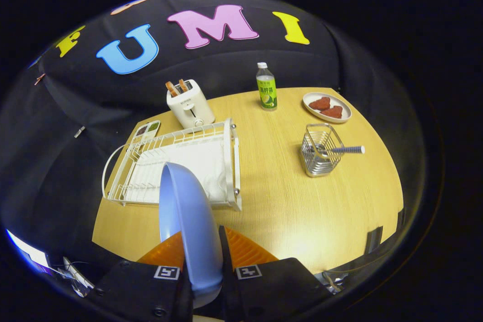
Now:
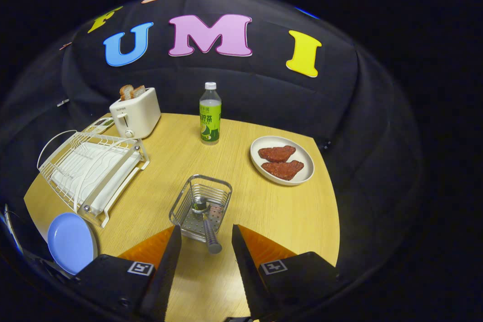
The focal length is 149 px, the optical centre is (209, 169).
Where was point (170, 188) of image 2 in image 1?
[275, 151]
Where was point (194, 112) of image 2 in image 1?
[234, 91]
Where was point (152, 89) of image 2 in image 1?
[192, 81]
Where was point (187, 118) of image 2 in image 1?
[232, 97]
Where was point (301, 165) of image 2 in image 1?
[340, 107]
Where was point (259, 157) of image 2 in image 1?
[313, 109]
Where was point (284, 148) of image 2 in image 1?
[323, 99]
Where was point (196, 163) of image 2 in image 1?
[277, 126]
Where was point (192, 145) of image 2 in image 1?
[260, 114]
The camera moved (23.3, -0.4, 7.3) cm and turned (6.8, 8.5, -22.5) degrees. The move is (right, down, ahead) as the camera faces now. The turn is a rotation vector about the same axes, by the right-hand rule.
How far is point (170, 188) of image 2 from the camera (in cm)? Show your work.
Match in image 1: (275, 151)
Lens distortion: too large to triangulate
Estimated depth: about 34.3 cm
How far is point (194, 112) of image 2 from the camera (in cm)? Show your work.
Match in image 1: (234, 91)
Lens distortion: too large to triangulate
Estimated depth: about 67.3 cm
